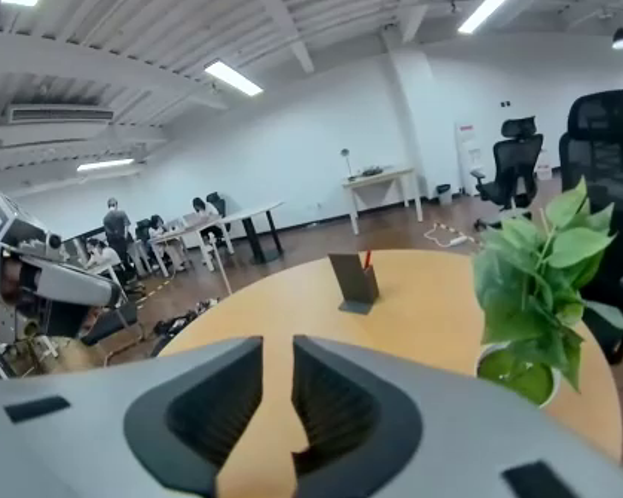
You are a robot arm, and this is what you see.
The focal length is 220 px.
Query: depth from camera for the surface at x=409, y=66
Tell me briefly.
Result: From the viewpoint of this photo, the surface at x=409, y=66 is 2.72 m away.
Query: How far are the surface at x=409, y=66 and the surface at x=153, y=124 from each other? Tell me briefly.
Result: The surface at x=409, y=66 and the surface at x=153, y=124 sit about 4.84 m from each other.
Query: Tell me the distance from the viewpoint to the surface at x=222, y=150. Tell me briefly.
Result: The camera is separated from the surface at x=222, y=150 by 3.88 m.
